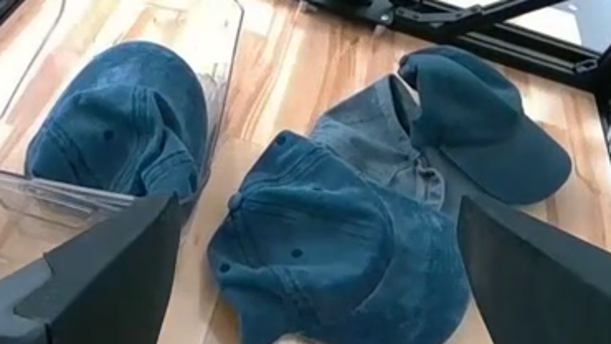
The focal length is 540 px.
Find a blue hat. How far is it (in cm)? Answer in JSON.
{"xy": [116, 131], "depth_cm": 44.4}
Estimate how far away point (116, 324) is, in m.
0.073
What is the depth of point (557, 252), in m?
0.078
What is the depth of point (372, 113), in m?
0.598
